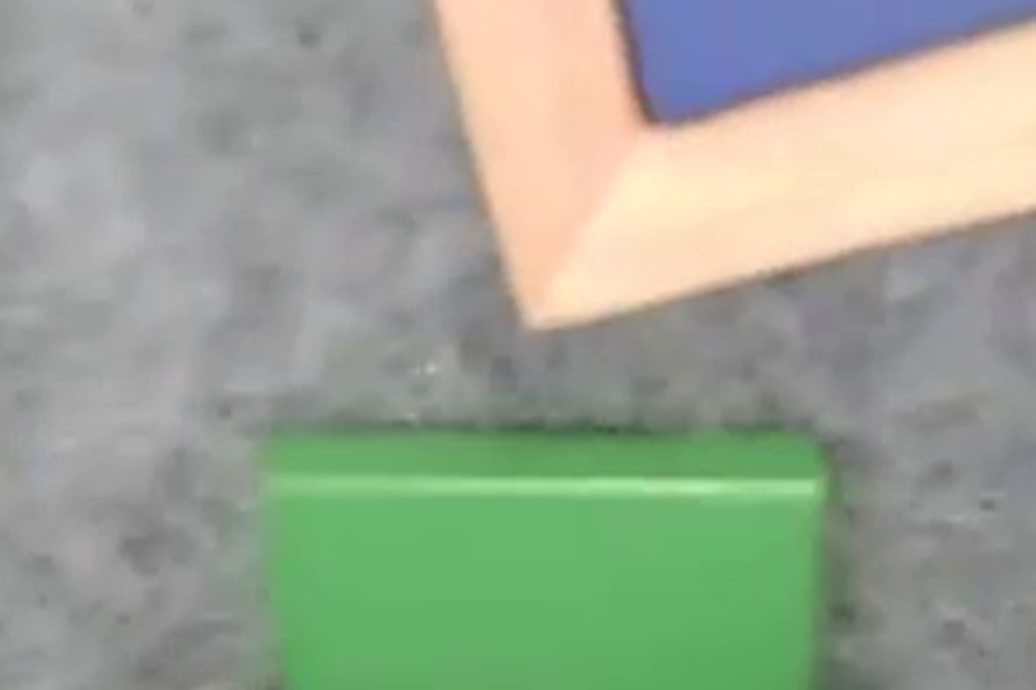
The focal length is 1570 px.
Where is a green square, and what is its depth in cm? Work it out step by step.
Position in the image: (544, 681)
Edge pixels: (281, 675), (820, 675)
Apparent size = 820 - 281 = 539 px
True size ≈ 4.0 cm
Distance = focal length * true size / apparent size = 1570 * 4.0 / 539 = 11.7 cm
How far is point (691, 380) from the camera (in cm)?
11.0
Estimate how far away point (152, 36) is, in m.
0.10
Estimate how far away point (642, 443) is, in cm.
11.2
